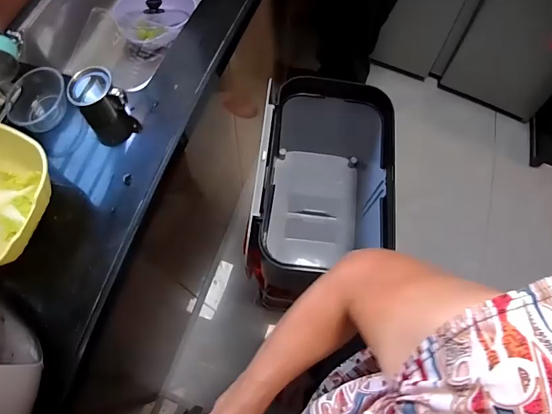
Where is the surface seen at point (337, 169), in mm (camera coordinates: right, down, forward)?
(135, -82, 891)

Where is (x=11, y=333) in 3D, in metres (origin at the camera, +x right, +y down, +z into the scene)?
(-0.361, 0.185, 0.465)

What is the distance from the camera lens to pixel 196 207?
1.282 metres

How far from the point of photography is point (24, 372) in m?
0.397

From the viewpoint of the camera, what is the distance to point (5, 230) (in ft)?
1.733

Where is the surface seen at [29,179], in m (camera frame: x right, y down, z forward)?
(-0.390, -0.038, 0.566)

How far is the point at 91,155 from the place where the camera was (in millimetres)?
1505

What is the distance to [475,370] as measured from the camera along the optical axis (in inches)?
6.25

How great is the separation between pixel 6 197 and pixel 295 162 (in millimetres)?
587

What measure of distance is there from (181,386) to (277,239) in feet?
2.288

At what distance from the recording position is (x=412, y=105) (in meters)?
1.600

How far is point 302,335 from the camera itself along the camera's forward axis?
35.8 centimetres

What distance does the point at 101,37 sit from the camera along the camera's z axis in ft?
2.939

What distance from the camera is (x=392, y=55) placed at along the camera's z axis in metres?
1.573
